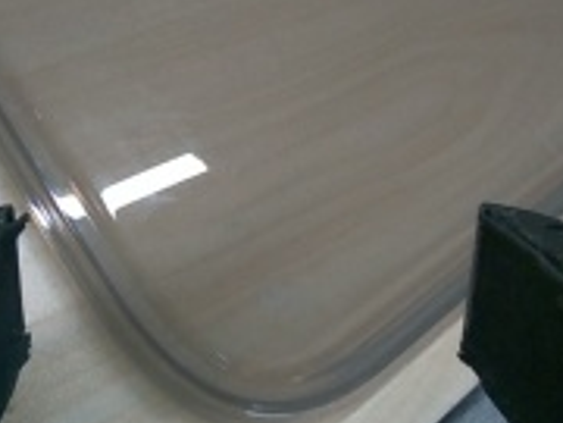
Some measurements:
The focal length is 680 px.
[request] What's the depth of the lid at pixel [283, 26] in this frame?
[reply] About 0.183 metres
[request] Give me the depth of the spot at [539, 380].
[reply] About 0.085 metres
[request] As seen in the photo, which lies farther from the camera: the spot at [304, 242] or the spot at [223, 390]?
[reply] The spot at [304, 242]
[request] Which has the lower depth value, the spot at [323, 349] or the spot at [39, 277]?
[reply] The spot at [39, 277]
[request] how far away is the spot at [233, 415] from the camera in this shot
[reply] About 0.131 metres
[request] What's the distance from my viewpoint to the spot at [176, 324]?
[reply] About 0.133 metres
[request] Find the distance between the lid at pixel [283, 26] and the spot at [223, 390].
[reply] About 0.099 metres
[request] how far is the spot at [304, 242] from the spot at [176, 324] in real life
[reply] About 0.037 metres
